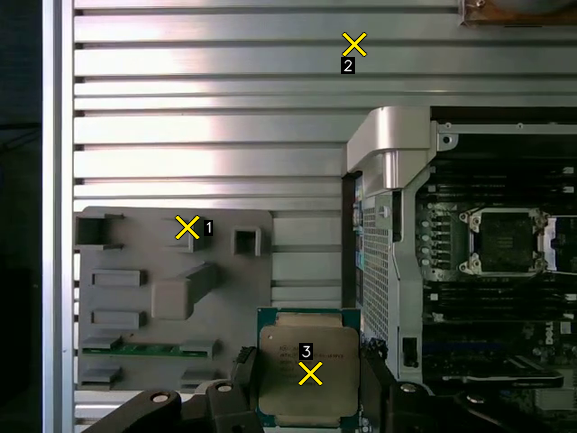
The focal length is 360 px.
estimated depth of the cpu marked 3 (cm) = 15.2
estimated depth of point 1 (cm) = 40.5
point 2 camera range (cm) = 41.4
